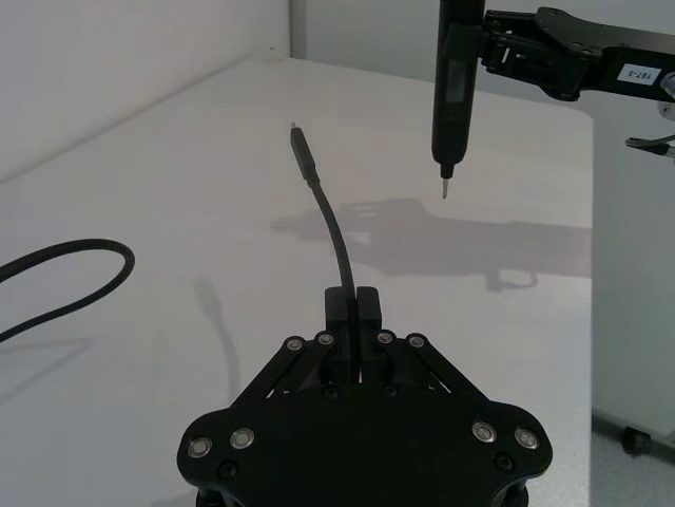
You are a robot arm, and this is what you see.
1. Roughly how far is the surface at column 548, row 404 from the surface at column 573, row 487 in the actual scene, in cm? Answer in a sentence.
The direct distance between the surface at column 548, row 404 and the surface at column 573, row 487 works out to 4.4 cm.
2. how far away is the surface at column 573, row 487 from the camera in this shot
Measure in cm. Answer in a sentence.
The distance between the lens and the surface at column 573, row 487 is 19.7 cm.
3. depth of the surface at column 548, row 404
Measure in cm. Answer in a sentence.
The surface at column 548, row 404 has a depth from the camera of 23.0 cm.
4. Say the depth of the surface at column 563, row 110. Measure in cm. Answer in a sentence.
The range from the camera to the surface at column 563, row 110 is 53.0 cm.
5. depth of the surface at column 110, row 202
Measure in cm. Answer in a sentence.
The estimated depth of the surface at column 110, row 202 from the camera is 37.2 cm.
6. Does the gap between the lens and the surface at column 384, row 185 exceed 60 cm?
no
